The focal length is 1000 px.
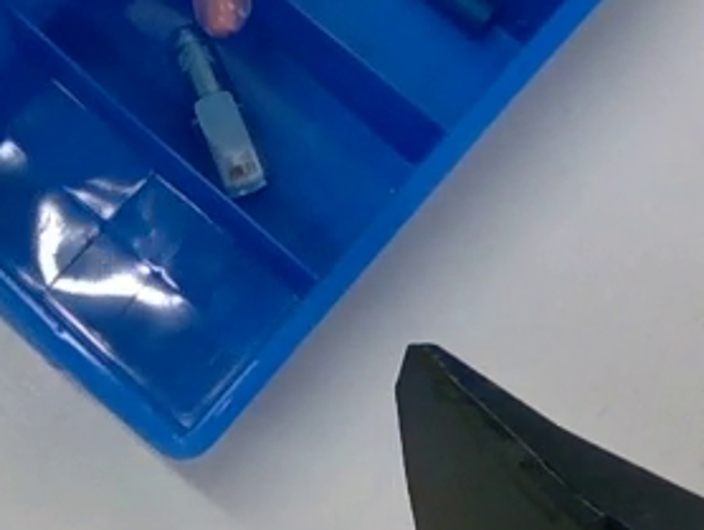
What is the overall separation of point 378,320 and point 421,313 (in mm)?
20

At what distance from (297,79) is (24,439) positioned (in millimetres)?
208

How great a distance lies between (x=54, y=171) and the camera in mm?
445

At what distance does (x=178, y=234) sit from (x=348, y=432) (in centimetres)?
11.8

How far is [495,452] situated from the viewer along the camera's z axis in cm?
10.5

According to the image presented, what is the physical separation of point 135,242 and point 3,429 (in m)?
0.103

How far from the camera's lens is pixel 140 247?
1.468ft

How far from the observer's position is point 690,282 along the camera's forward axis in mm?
492

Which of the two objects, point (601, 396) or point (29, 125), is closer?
point (29, 125)

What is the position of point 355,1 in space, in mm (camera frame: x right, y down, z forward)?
(1, -127, 481)

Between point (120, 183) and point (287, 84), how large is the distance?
0.301ft

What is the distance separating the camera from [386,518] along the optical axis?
17.79 inches

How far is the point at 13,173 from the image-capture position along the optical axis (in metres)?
0.442

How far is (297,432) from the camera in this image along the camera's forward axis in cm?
45.1

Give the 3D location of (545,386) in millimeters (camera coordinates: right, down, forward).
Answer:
(86, 55, 473)

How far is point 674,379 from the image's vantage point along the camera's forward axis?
0.483 metres

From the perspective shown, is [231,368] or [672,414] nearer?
[231,368]

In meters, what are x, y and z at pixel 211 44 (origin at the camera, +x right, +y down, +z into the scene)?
(-0.067, -0.104, 0.465)

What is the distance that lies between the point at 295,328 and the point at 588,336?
0.548 feet

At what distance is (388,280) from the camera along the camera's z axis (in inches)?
18.43

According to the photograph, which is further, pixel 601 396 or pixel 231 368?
pixel 601 396
